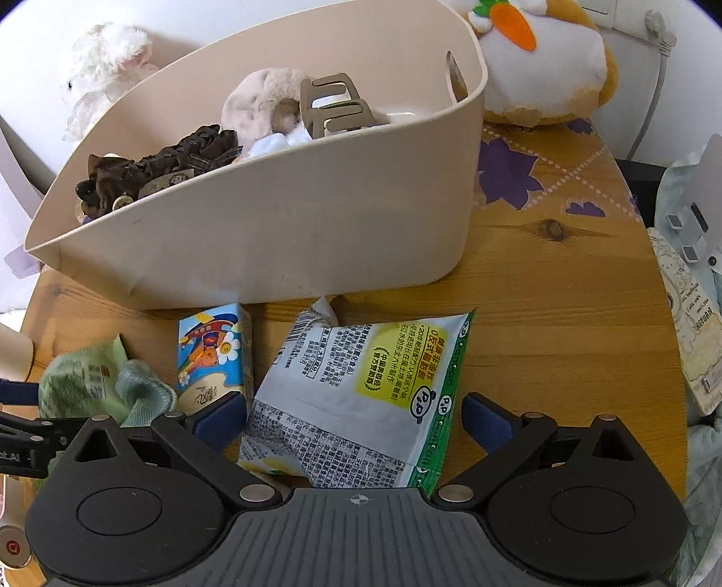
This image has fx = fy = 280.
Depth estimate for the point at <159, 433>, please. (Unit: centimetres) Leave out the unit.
6

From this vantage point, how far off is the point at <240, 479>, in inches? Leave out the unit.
2

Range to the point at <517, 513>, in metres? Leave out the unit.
0.04

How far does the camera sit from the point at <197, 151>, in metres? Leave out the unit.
0.11

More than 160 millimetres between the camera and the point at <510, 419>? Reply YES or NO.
NO

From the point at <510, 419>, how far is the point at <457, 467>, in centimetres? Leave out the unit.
4

